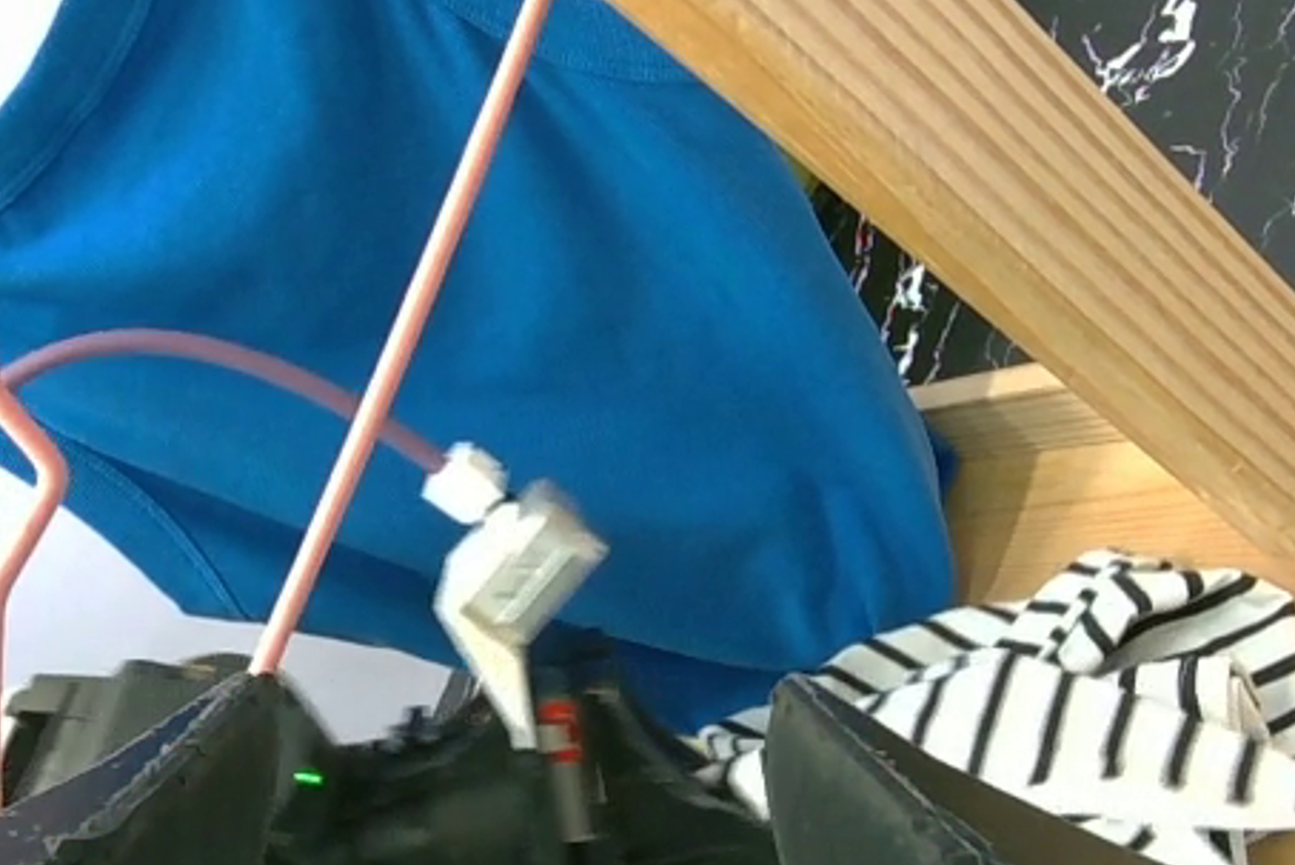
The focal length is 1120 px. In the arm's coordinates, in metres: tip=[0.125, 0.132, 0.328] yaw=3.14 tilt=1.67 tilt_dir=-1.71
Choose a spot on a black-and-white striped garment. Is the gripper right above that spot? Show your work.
Black-and-white striped garment: at (1145, 700)
Where the gripper would land: right of the picture
Gap right in the picture ≈ -0.010 m
Gap up in the picture ≈ 0.145 m
Picture right, in the arm's axes = (cos(yaw), sin(yaw)) = (cos(3.14), sin(3.14)) = (-1.000, 0.002)
Picture up, in the arm's axes = (-sin(yaw), cos(yaw)) = (-0.002, -1.000)
Move = gap right · picture right + gap up · picture up = -0.010 · (-1.000, 0.002) + 0.145 · (-0.002, -1.000) = (0.010, -0.145) m
Goal = tip + move = (0.125, 0.132) + (0.010, -0.145) = (0.135, -0.013) m
Distance to move = √(0.010² + (-0.145)²) = 0.145 m
Lined up (within 0.02 m)? 0.145 ≥ 0.02, so no
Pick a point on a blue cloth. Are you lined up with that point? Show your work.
Blue cloth: at (223, 144)
Where the gripper would land: right of the picture
Gap right in the picture ≈ -0.075 m
Gap up in the picture ≈ 0.272 m
Picture right, in the arm's axes = (cos(yaw), sin(yaw)) = (cos(3.14), sin(3.14)) = (-1.000, 0.002)
Picture up, in the arm's axes = (-sin(yaw), cos(yaw)) = (-0.002, -1.000)
Move = gap right · picture right + gap up · picture up = -0.075 · (-1.000, 0.002) + 0.272 · (-0.002, -1.000) = (0.074, -0.272) m
Goal = tip + move = (0.125, 0.132) + (0.074, -0.272) = (0.199, -0.140) m
Distance to move = √(0.074² + (-0.272)²) = 0.282 m
Lined up (within 0.02 m)? 0.282 ≥ 0.02, so no
